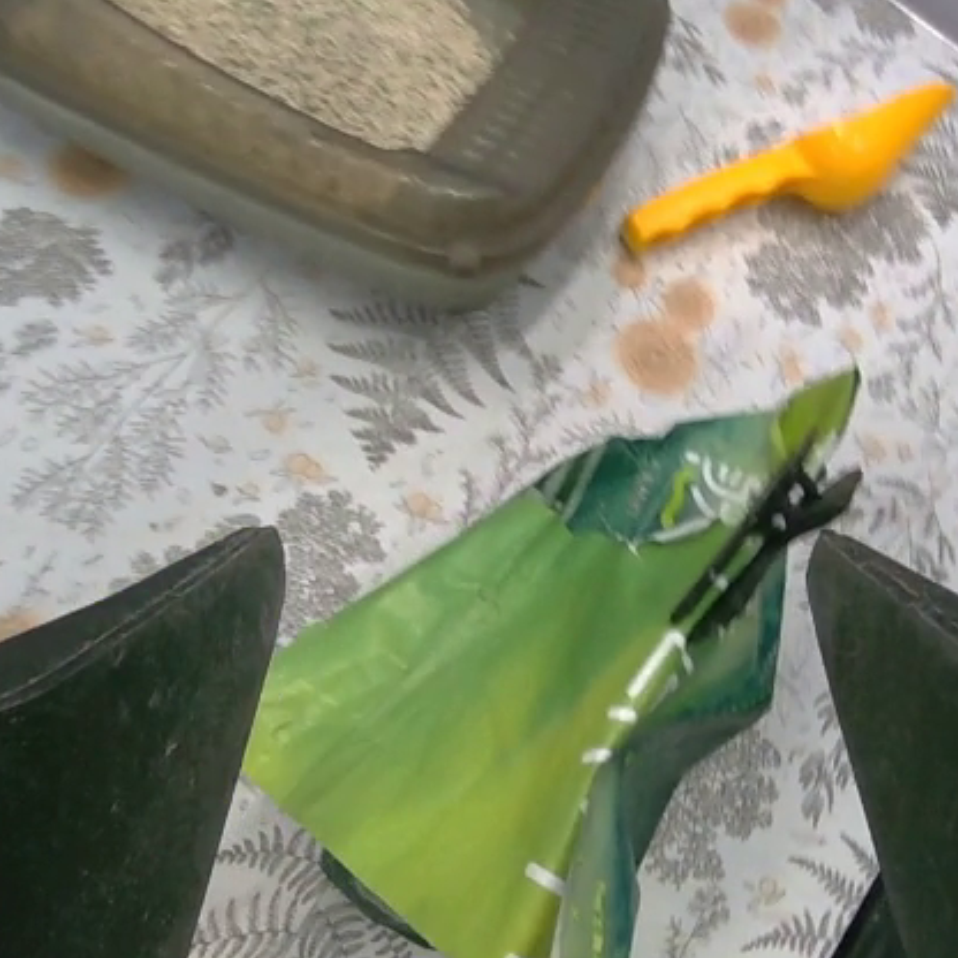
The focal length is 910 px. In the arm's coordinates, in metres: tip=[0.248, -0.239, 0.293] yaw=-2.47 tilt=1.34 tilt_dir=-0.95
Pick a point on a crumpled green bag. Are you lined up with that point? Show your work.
Crumpled green bag: at (482, 712)
Spot straight below the gripper: (457, 698)
Offset right in the picture ≈ 0.007 m
Offset up in the picture ≈ -0.004 m
Picture right, in the arm's axes = (cos(yaw), sin(yaw)) = (cos(-2.47), sin(-2.47)) = (-0.783, -0.622)
Picture up, in the arm's axes = (-sin(yaw), cos(yaw)) = (0.622, -0.783)
Move = offset right × picture right + offset up × picture up = 0.007 × (-0.783, -0.622) + (-0.004) × (0.622, -0.783) = (-0.008, -0.001) m
Goal = tip + move = (0.248, -0.239) + (-0.008, -0.001) = (0.240, -0.240) m
Distance to move = √((-0.008)² + (-0.001)²) = 0.008 m
Lined up (within 0.02 m)? 0.008 < 0.02, so yes
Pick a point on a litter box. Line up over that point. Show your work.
Litter box: at (528, 229)
Spot straight below the gripper: (457, 698)
Offset right in the picture ≈ 0.027 m
Offset up in the picture ≈ 0.224 m
Picture right, in the arm's axes = (cos(yaw), sin(yaw)) = (cos(-2.47), sin(-2.47)) = (-0.783, -0.622)
Picture up, in the arm's axes = (-sin(yaw), cos(yaw)) = (0.622, -0.783)
Move = offset right × picture right + offset up × picture up = 0.027 × (-0.783, -0.622) + 0.224 × (0.622, -0.783) = (0.118, -0.192) m
Goal = tip + move = (0.248, -0.239) + (0.118, -0.192) = (0.366, -0.431) m
Distance to move = √(0.118² + (-0.192)²) = 0.225 m
Already lined up (within 0.02 m)? 0.225 ≥ 0.02, so no
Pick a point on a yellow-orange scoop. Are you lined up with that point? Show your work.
Yellow-orange scoop: at (793, 164)
Spot straight below the gripper: (457, 698)
Offset right in the picture ≈ 0.186 m
Offset up in the picture ≈ 0.327 m
Picture right, in the arm's axes = (cos(yaw), sin(yaw)) = (cos(-2.47), sin(-2.47)) = (-0.783, -0.622)
Picture up, in the arm's axes = (-sin(yaw), cos(yaw)) = (0.622, -0.783)
Move = offset right × picture right + offset up × picture up = 0.186 × (-0.783, -0.622) + 0.327 × (0.622, -0.783) = (0.058, -0.372) m
Goal = tip + move = (0.248, -0.239) + (0.058, -0.372) = (0.306, -0.611) m
Distance to move = √(0.058² + (-0.372)²) = 0.376 m
Lined up (within 0.02 m)? 0.376 ≥ 0.02, so no
